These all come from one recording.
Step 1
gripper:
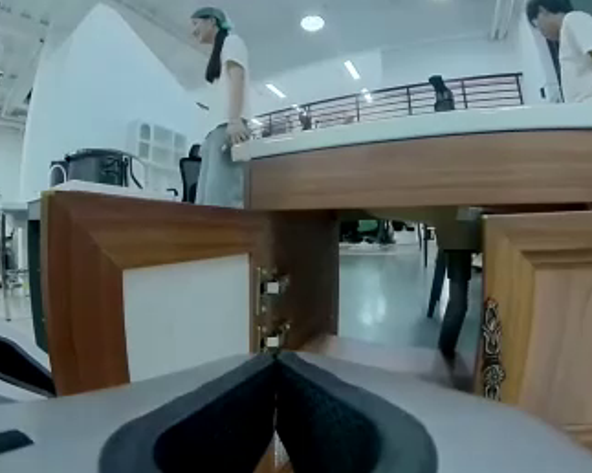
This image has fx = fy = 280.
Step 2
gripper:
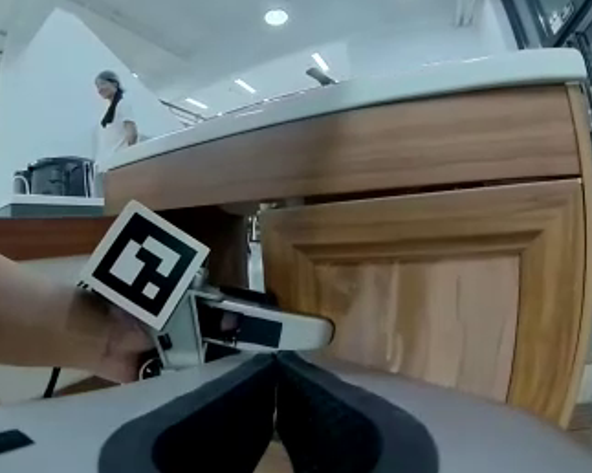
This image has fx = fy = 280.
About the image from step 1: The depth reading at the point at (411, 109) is 539.6 cm.
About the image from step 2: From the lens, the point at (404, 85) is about 19.6 cm away.
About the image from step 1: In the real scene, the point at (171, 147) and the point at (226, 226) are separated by 430.6 cm, point to point.
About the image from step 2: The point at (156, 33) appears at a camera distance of 538.8 cm.
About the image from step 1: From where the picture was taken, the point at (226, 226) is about 28.6 cm away.
